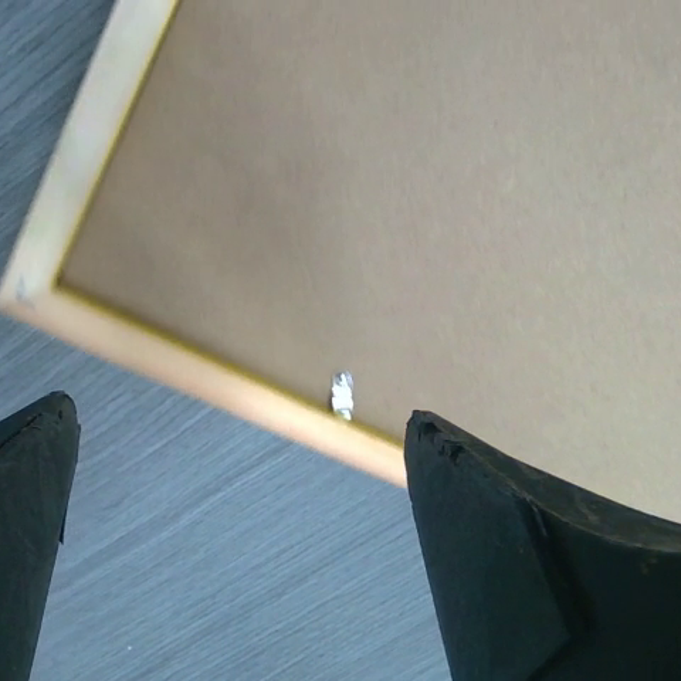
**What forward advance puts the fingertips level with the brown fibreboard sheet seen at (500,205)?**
10.7 cm

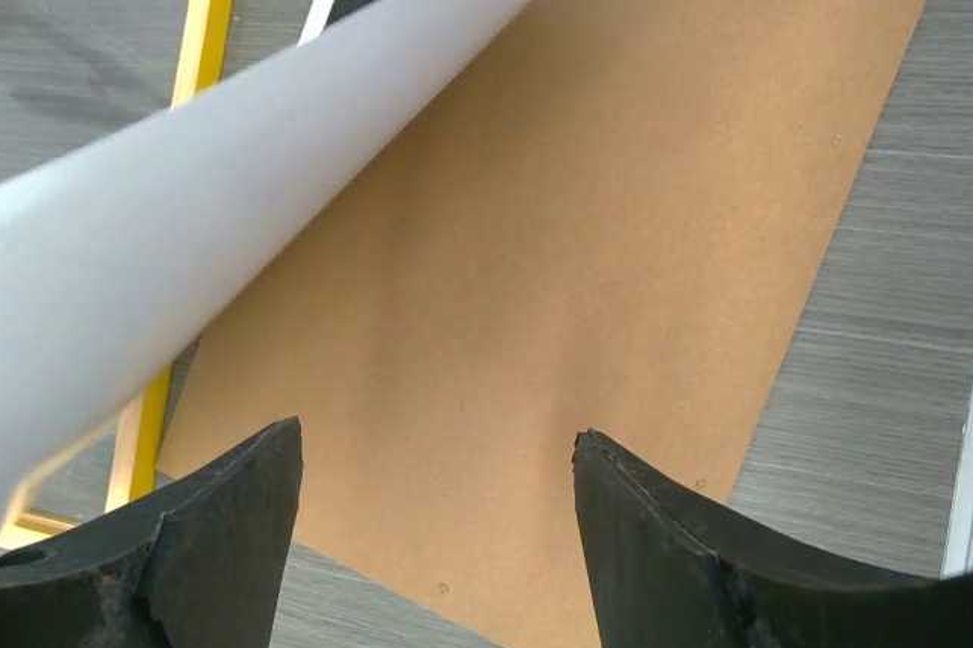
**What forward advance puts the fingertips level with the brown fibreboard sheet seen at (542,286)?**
17.1 cm

